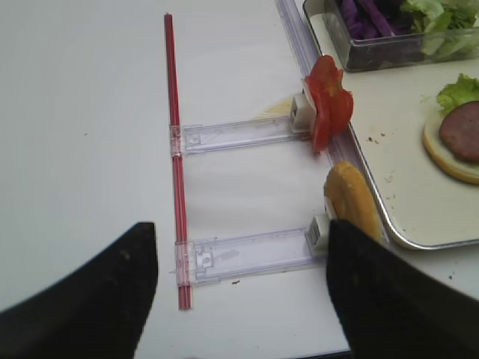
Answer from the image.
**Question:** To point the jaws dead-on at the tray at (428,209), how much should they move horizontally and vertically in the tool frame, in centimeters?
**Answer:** Right by 16.9 centimeters; down by 8.9 centimeters.

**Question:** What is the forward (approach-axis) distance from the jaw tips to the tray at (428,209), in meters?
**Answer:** 0.189 meters.

